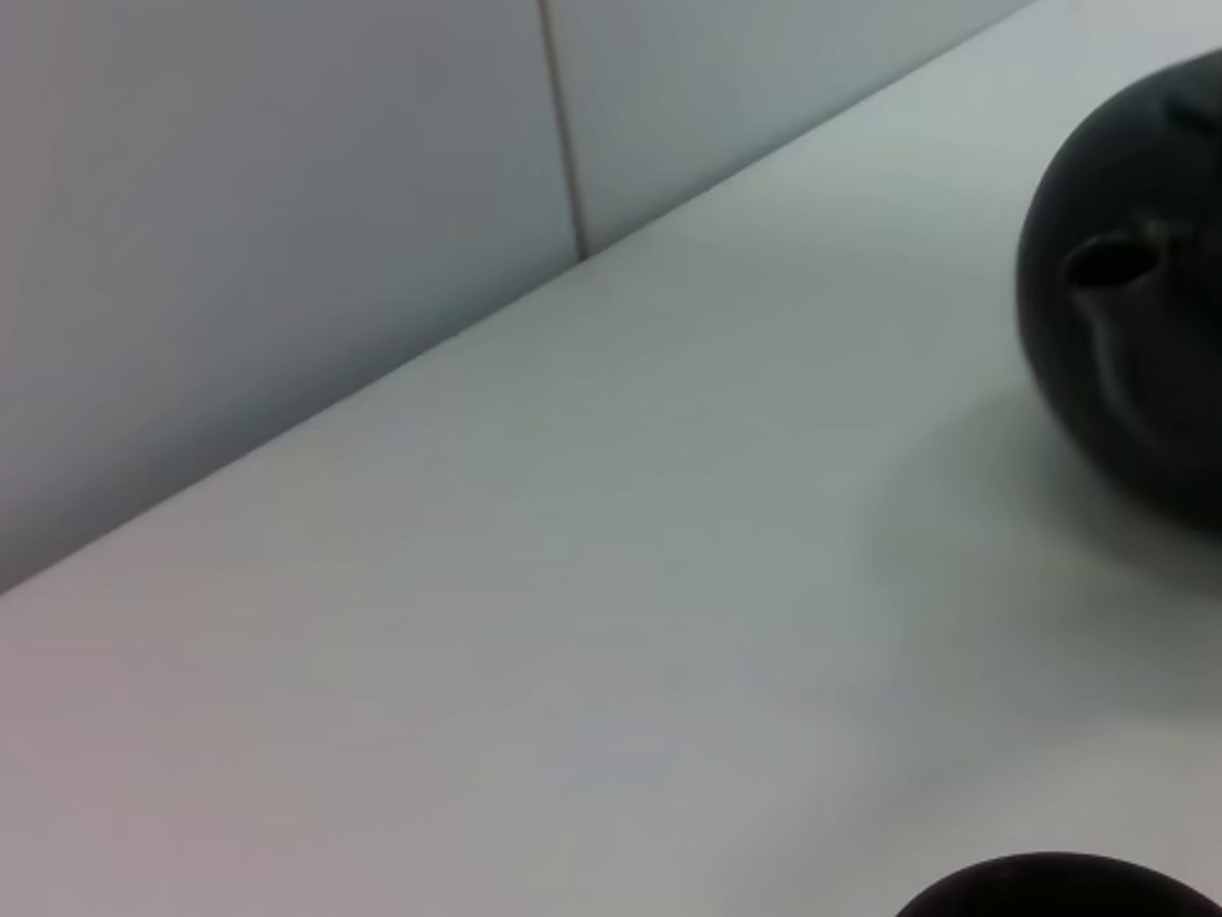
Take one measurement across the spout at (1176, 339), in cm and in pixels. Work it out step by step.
Real size ≈ 2.4 cm
Edge pixels: (1104, 394), (1216, 309)
Size in the image = √((1216 - 1104)² + (394 - 309)²) = 141 px
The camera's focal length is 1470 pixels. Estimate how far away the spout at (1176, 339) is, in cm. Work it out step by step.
Depth = focal length × real size / size in the image = 1470 × 2.4 / 141 = 25.0 cm
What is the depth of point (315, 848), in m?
0.268
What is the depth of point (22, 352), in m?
0.365
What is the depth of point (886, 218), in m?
0.511
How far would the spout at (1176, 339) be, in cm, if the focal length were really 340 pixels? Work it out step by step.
Depth = focal length × real size / size in the image = 340 × 2.4 / 141 = 5.8 cm
